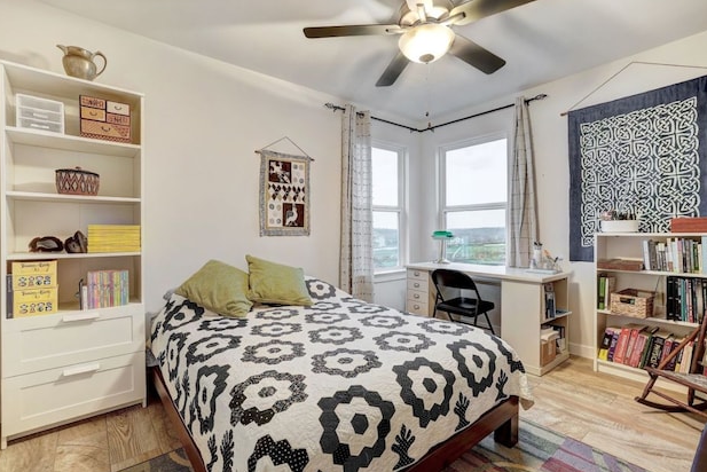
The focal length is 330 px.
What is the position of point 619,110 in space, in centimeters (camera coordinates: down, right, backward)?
(-106, 225, -275)

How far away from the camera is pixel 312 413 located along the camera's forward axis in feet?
3.54

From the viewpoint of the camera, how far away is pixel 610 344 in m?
2.66

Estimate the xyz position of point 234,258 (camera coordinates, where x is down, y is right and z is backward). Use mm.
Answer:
(194, -1034, -2836)

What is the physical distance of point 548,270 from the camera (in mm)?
3020

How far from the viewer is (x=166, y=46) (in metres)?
2.50

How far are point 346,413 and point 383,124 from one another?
345cm

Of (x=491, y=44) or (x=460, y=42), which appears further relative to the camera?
(x=491, y=44)

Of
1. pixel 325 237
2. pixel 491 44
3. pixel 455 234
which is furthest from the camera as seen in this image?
pixel 455 234

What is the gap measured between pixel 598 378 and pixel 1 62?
4346 millimetres

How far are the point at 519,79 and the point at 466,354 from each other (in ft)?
9.06

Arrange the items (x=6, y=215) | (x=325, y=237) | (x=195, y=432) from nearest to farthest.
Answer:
(x=195, y=432) < (x=6, y=215) < (x=325, y=237)

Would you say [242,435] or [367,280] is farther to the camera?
[367,280]

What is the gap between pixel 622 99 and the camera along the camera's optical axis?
108 inches

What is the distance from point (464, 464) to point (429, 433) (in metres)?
0.52

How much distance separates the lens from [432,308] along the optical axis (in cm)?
352

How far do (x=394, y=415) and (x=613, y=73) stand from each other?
333 cm

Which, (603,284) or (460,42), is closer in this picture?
(460,42)

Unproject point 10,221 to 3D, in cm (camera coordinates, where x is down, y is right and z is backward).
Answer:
(-8, -199, -190)

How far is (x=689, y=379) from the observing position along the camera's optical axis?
1899 mm

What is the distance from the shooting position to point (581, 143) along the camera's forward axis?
9.73 feet

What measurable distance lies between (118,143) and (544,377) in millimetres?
3521

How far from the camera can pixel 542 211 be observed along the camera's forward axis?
3.28m
